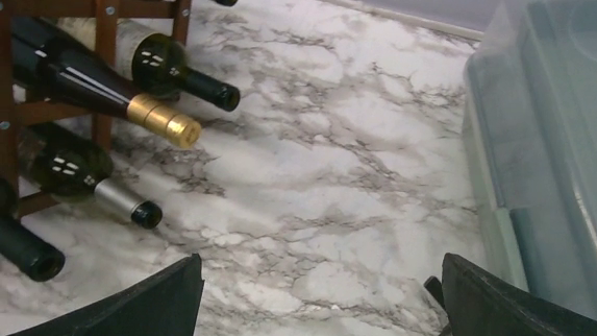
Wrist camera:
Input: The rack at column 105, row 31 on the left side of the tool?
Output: Yes.
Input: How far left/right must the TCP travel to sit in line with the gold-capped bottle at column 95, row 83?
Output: 22.0 centimetres to the left.
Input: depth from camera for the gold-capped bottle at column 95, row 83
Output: 38.1 centimetres.
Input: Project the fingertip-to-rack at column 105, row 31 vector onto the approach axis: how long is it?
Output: 33.9 centimetres.
